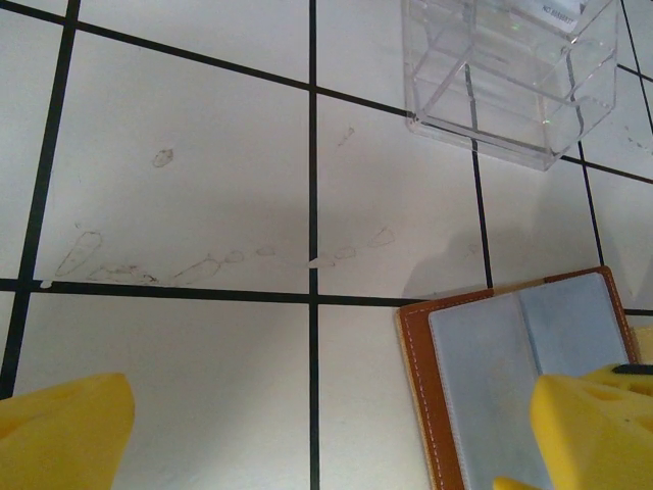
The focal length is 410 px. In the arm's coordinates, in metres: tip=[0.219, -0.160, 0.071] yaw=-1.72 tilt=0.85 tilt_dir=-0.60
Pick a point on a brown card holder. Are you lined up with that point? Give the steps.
Brown card holder: at (413, 327)
Where the gripper would land if lowered straight down: (252, 382)
Error right in the image ≈ 0.070 m
Error up in the image ≈ 0.023 m
Image right, in the arm's axes = (cos(yaw), sin(yaw)) = (cos(-1.72), sin(-1.72)) = (-0.149, -0.989)
Image up, in the arm's axes = (-sin(yaw), cos(yaw)) = (0.989, -0.149)
Move = error right · image right + error up · image up = 0.070 · (-0.149, -0.989) + 0.023 · (0.989, -0.149) = (0.012, -0.073) m
Goal = tip + move = (0.219, -0.160) + (0.012, -0.073) = (0.231, -0.233) m
Distance to move = √(0.012² + (-0.073)²) = 0.074 m
Lined up (within 0.02 m)? 0.074 ≥ 0.02, so no
